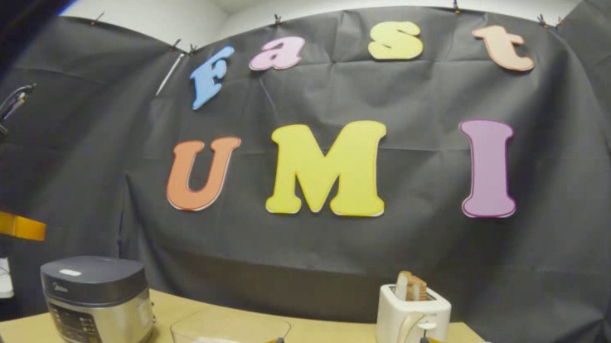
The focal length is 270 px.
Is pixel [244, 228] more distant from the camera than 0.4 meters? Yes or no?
yes
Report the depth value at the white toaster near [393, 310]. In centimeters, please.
42.0 centimeters
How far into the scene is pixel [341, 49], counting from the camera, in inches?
36.3 inches
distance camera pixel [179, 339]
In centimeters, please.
33.4 centimeters
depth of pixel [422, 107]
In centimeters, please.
72.5 centimeters
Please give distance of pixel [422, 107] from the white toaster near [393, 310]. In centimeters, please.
61.8 centimeters
